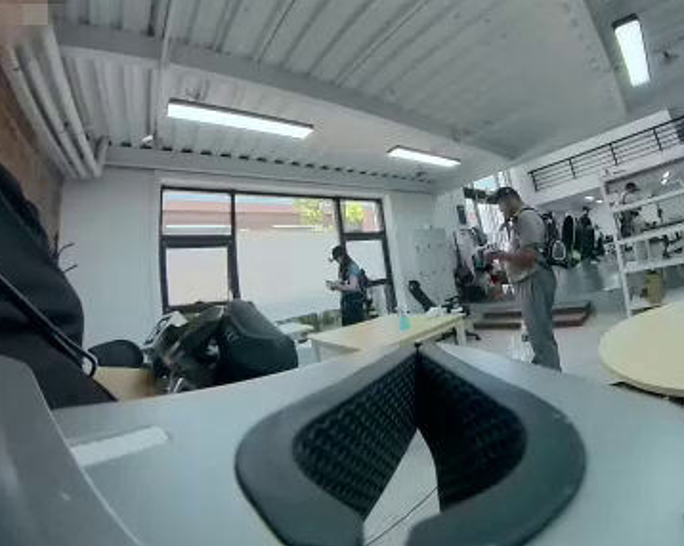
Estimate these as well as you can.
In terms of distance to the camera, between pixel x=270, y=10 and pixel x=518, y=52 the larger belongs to pixel x=518, y=52.
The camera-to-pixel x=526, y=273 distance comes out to 6.0 ft.
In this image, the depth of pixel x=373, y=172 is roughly 15.6 ft.
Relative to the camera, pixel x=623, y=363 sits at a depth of 2.4 ft.
